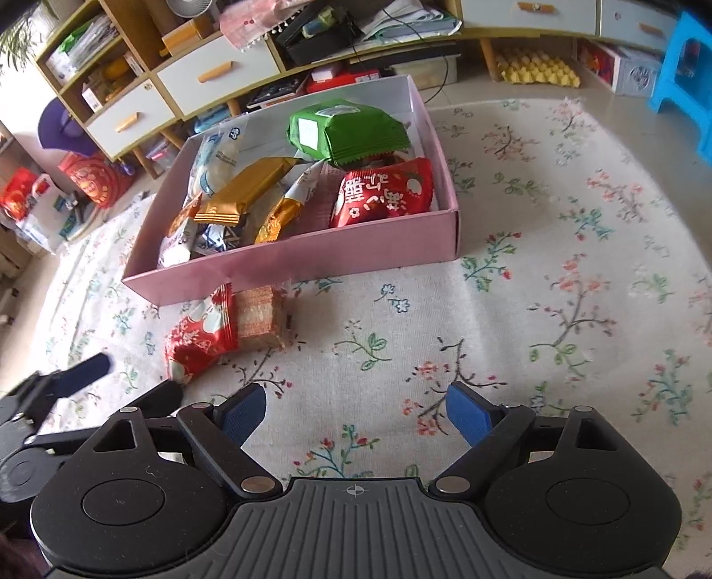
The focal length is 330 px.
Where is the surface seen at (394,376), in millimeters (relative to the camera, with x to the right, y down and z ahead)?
(20, 38, 178)

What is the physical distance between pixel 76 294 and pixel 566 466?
1.593 ft

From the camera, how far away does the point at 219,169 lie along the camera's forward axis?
0.260 metres

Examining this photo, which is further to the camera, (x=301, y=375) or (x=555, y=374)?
(x=301, y=375)

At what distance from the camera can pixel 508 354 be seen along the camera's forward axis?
16.5 centimetres

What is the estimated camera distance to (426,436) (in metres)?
0.158

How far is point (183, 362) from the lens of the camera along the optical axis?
0.195 meters

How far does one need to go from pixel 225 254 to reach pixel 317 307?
67mm

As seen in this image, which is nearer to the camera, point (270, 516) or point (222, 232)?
point (270, 516)

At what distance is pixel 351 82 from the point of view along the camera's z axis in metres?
0.824

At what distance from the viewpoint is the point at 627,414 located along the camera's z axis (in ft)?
0.418

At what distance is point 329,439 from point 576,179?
25.8 centimetres

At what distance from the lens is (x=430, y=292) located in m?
0.196

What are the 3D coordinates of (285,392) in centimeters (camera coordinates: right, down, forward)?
(-4.2, 5.0, 19.0)

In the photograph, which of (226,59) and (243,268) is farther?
(226,59)

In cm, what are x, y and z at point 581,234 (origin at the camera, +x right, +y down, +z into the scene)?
(15.3, -5.0, 18.4)

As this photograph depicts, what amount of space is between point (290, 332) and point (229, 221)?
0.276 ft

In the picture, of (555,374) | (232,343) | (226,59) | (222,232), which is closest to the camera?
(555,374)

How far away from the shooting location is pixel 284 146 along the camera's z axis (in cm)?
30.6

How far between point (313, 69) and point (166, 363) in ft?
3.301

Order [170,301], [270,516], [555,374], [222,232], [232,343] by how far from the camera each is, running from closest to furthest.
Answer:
[270,516] → [555,374] → [232,343] → [222,232] → [170,301]

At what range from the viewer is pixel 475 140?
25.1 cm

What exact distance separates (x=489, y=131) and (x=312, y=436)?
0.284 meters
